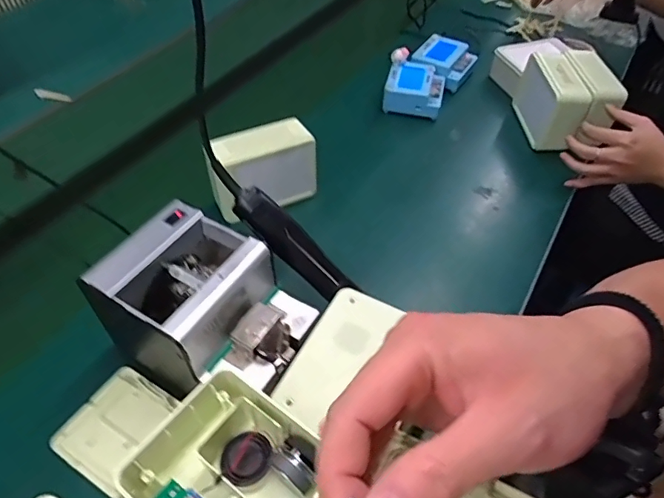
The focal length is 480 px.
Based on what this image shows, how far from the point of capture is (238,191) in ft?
1.618

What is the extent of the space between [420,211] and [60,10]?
0.793m

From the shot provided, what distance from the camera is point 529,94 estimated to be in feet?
2.621

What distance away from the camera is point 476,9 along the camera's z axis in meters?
1.075

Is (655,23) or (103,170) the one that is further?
(655,23)

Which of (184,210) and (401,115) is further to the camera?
(401,115)

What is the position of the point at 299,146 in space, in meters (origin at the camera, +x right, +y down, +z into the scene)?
(-0.043, -0.137, 0.645)

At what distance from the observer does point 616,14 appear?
1.019 m

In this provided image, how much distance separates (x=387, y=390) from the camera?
0.595 feet

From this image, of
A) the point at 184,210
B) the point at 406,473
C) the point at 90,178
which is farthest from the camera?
the point at 90,178

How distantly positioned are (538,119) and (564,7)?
0.528 metres

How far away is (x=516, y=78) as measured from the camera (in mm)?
865

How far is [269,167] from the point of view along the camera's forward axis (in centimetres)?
64.6

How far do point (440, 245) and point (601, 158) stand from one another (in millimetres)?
307

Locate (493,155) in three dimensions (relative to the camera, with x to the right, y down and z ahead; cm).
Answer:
(27.2, -15.6, 81.4)

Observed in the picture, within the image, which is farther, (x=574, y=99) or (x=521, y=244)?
(x=521, y=244)

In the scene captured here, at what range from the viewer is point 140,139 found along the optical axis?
27.37 inches

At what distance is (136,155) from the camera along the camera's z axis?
69.8cm

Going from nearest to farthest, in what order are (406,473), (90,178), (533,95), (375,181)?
(406,473)
(90,178)
(533,95)
(375,181)

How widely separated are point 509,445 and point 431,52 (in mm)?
854

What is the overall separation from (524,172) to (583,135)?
0.384 ft

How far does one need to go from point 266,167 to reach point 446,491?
21.03 inches

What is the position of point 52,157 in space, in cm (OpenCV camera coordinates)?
(-38.9, -12.7, 67.5)
